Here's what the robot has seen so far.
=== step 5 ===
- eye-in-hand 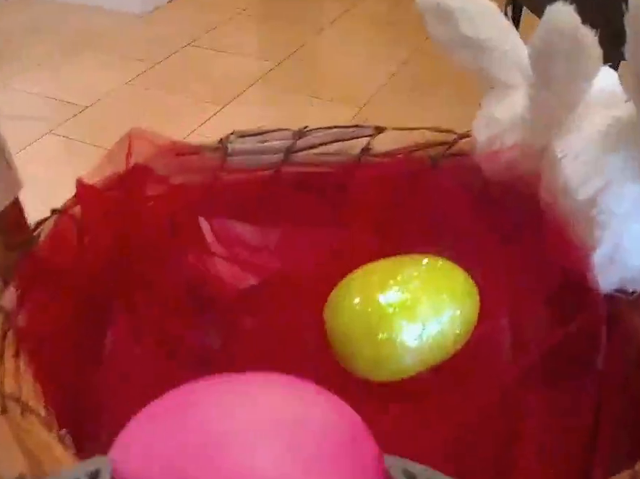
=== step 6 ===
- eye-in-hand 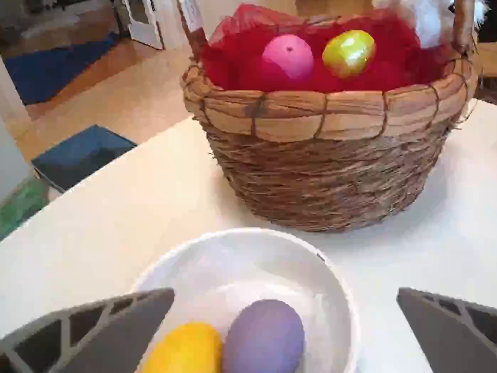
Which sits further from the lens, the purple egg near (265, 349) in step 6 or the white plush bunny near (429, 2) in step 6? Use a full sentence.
Out of the white plush bunny near (429, 2) in step 6 and the purple egg near (265, 349) in step 6, the one further from the camera is the white plush bunny.
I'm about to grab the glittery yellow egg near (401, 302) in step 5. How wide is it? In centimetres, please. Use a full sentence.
In reality, the glittery yellow egg near (401, 302) in step 5 is 4.4 centimeters wide.
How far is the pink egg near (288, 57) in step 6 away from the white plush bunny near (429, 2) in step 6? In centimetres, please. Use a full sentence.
Taking depth into account, the pink egg near (288, 57) in step 6 and the white plush bunny near (429, 2) in step 6 are 12.3 centimeters apart.
